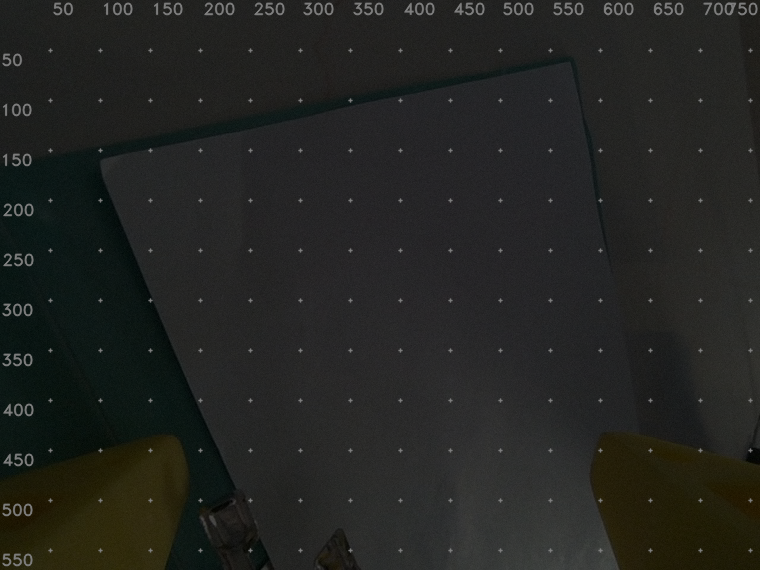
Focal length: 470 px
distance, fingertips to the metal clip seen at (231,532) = 39 mm
